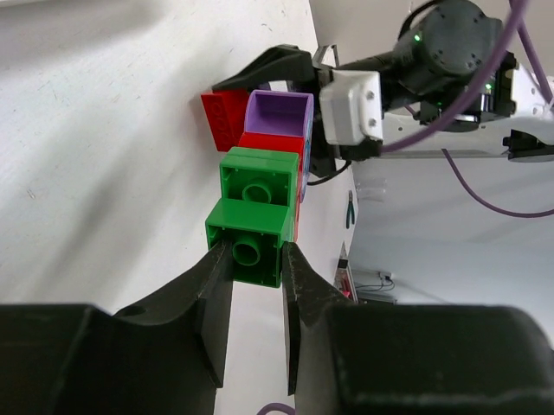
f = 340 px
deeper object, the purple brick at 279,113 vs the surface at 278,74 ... The surface at 278,74
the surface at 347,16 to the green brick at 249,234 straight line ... 793 millimetres
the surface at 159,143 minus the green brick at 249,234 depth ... 183 millimetres
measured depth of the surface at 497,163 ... 959 millimetres
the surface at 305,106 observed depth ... 183 millimetres
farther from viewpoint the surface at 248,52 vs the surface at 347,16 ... The surface at 347,16
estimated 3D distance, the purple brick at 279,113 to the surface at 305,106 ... 17 millimetres
